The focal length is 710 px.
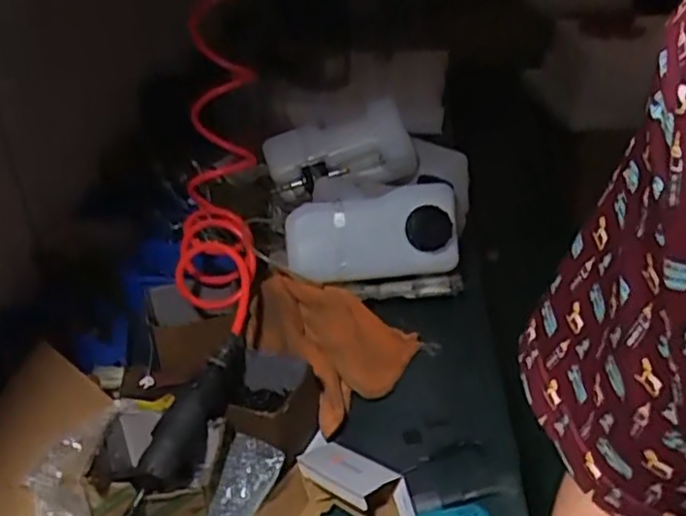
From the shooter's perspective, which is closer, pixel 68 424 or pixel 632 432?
pixel 632 432

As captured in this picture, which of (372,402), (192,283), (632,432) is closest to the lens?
(632,432)

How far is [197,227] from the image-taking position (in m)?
1.024

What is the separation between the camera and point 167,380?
1.004 metres

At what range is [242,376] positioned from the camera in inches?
37.47

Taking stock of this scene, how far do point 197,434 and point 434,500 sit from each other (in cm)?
27.6

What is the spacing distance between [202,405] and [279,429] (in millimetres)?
94

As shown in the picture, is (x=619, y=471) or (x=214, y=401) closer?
(x=619, y=471)

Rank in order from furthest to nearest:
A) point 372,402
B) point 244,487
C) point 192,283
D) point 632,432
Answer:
1. point 192,283
2. point 372,402
3. point 244,487
4. point 632,432

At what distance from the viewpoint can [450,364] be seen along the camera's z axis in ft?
3.410

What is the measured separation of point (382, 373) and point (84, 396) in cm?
39.0

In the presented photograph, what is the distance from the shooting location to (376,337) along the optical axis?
1039 millimetres

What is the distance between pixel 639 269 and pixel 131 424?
0.669 m

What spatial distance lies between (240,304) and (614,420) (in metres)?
0.761

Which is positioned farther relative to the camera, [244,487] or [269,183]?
[269,183]

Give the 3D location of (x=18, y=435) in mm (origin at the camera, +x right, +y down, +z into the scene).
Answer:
(-387, 211, 846)

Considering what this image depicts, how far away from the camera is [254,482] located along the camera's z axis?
0.732 meters

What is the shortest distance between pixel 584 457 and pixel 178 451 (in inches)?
19.81

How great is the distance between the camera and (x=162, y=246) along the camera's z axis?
3.919 feet

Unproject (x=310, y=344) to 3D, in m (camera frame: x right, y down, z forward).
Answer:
(-0.045, 0.119, 0.973)

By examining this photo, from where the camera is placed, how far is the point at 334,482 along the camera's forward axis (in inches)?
28.95

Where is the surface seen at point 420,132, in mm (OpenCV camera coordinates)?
(192, -312, 1764)

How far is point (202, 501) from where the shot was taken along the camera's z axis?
73.7cm
